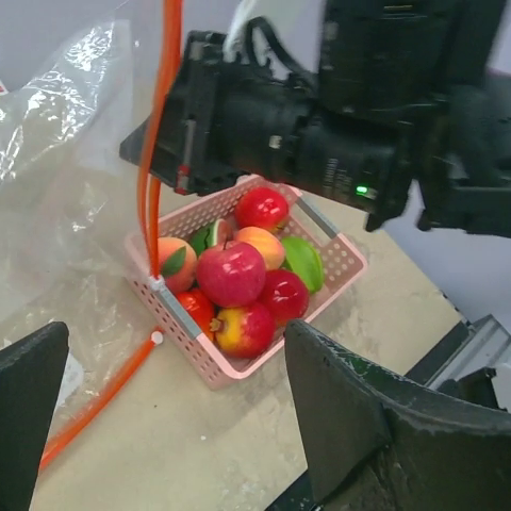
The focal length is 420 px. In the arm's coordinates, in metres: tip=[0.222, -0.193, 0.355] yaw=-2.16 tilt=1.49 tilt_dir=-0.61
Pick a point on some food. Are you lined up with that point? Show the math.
Food: pixel (231, 273)
Going straight down, the gripper lands at: (83, 482)
Gap right in the picture ≈ 0.116 m
Gap up in the picture ≈ 0.192 m
Picture right, in the arm's axes = (cos(yaw), sin(yaw)) = (cos(-2.16), sin(-2.16)) = (-0.556, -0.831)
Picture up, in the arm's axes = (-sin(yaw), cos(yaw)) = (0.831, -0.556)
Move = gap right × picture right + gap up × picture up = 0.116 × (-0.556, -0.831) + 0.192 × (0.831, -0.556) = (0.095, -0.203) m
New position = tip + move = (0.222, -0.193) + (0.095, -0.203) = (0.317, -0.396) m
Distance to move = √(0.095² + (-0.203)²) = 0.224 m
Lined up (within 0.02 m)? 0.224 ≥ 0.02, so no
